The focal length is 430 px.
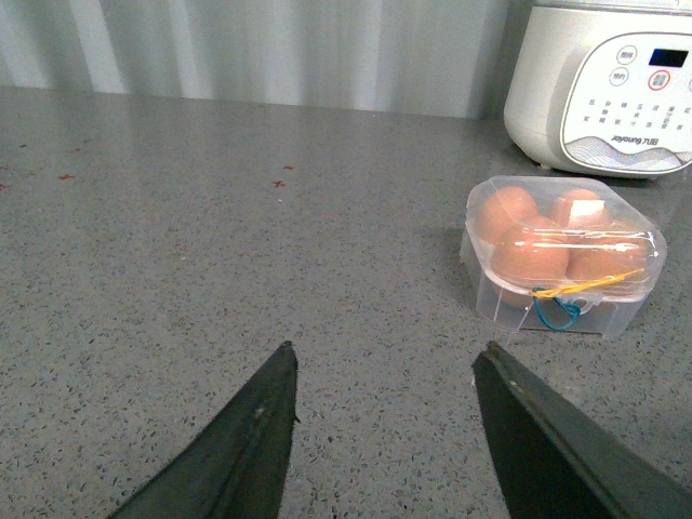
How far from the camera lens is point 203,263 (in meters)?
0.309

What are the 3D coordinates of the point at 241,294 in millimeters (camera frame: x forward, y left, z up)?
(280, 67, -19)

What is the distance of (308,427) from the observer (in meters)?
0.198

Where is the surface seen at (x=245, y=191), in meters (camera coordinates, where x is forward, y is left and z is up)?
(0.420, 0.097, 0.072)

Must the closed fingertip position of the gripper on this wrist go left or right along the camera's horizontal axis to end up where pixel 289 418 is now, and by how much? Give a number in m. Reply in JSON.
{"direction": "left", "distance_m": 0.021}

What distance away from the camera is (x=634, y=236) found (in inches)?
9.56

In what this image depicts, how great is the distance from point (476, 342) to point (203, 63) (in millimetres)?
668

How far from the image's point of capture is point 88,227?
34.3 centimetres

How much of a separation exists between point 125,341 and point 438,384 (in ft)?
0.565

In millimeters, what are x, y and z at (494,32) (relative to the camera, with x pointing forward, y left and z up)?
(664, -232, 362)

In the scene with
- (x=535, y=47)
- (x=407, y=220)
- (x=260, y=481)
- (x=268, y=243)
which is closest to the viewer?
(x=260, y=481)

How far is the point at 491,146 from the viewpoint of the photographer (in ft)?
1.962

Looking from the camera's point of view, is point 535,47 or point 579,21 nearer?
point 579,21

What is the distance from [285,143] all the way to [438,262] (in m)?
0.314

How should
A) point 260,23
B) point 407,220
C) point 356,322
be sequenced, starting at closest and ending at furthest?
point 356,322 → point 407,220 → point 260,23

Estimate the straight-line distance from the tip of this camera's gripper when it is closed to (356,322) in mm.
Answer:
162

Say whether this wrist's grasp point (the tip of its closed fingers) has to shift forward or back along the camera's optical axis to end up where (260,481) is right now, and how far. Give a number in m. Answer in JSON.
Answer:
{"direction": "back", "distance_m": 0.031}

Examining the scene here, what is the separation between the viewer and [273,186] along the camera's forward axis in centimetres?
43.4

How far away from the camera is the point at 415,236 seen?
1.185 feet

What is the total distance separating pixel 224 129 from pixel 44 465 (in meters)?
0.508

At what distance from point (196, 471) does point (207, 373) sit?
0.170m

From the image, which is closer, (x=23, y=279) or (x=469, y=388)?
(x=469, y=388)

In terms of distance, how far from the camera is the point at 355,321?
0.264 meters

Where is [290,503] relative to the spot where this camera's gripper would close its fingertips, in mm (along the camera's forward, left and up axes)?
(67, 31, -72)

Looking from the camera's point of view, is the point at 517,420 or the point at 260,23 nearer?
the point at 517,420

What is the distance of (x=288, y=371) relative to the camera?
88 mm

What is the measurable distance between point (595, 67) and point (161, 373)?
472 millimetres
